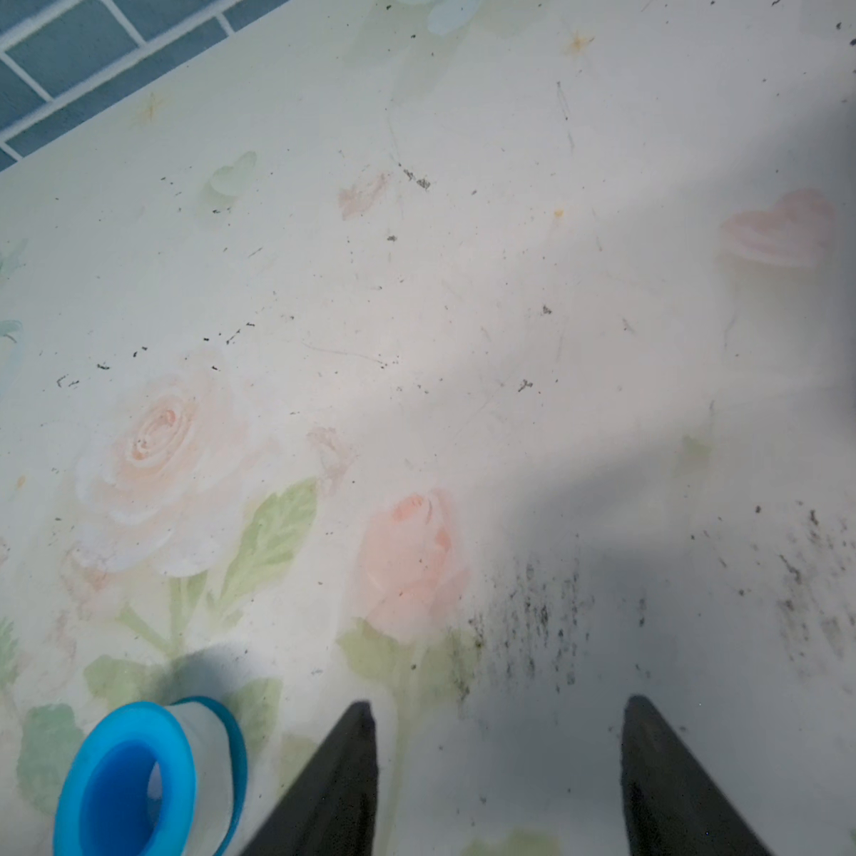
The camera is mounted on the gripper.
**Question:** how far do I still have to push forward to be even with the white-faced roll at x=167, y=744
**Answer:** Approx. 34 mm.

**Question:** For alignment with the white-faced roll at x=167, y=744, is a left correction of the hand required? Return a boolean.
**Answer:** True

